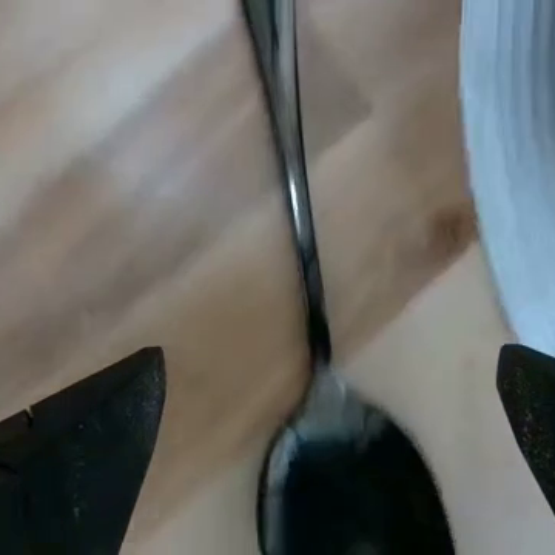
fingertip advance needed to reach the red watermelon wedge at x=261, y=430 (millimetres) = Not visible.
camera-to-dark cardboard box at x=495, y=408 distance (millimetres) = Not in this picture.
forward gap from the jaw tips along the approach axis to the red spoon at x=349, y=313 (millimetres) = Can't see any red spoon.
